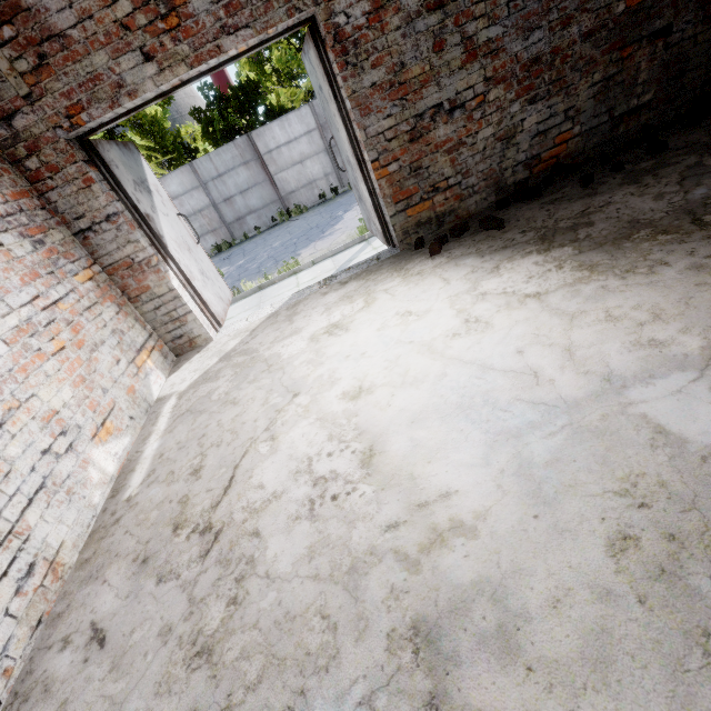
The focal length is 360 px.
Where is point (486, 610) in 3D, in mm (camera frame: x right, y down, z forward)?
(424, 829, 1155)

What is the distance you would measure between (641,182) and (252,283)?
353 inches

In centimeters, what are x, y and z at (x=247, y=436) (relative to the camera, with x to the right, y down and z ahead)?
(-74, 55, 242)

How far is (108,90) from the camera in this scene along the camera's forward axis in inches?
116

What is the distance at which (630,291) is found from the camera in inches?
81.1

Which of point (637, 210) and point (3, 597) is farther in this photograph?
point (637, 210)

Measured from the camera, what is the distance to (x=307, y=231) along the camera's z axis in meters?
12.9

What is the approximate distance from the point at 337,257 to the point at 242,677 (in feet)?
28.1

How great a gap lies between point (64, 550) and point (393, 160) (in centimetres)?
405

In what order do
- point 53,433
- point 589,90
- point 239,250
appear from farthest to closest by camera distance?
1. point 239,250
2. point 589,90
3. point 53,433

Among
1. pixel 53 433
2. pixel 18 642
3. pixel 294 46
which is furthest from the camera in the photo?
pixel 294 46

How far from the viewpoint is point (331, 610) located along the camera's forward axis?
4.40ft

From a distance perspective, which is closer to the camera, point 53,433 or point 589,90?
point 53,433

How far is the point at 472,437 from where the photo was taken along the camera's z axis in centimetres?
170

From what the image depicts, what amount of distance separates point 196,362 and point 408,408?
8.95 feet

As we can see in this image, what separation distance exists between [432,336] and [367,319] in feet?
2.46

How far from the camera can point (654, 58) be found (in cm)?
358

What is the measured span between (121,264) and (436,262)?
316cm

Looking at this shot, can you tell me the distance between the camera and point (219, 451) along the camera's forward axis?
2408 millimetres

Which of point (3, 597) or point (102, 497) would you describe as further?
point (102, 497)

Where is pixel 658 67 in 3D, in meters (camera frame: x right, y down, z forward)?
(3.08, -2.94, 3.62)

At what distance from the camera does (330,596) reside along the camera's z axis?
138 cm

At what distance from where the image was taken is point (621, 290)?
6.88 ft
